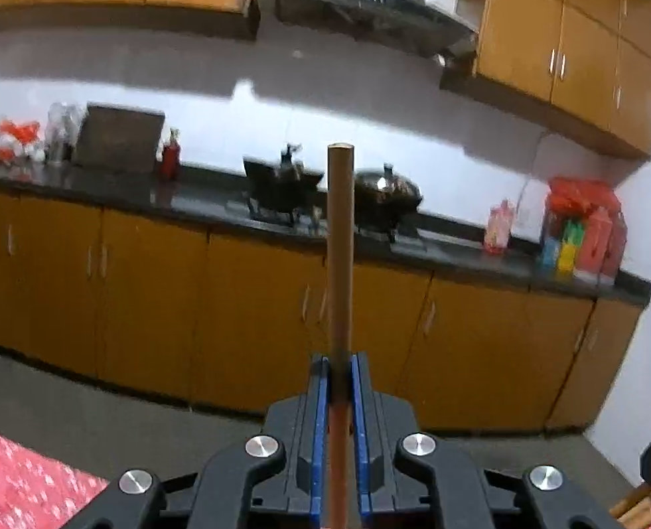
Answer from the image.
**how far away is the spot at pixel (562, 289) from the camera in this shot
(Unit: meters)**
1.444 m

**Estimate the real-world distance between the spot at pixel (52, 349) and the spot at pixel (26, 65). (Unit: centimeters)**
145.8 cm

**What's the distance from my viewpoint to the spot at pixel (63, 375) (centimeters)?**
137.0 cm

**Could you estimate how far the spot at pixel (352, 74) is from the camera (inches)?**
67.5 in

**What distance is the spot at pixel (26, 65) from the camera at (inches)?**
59.7 in

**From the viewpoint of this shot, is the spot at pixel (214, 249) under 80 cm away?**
No

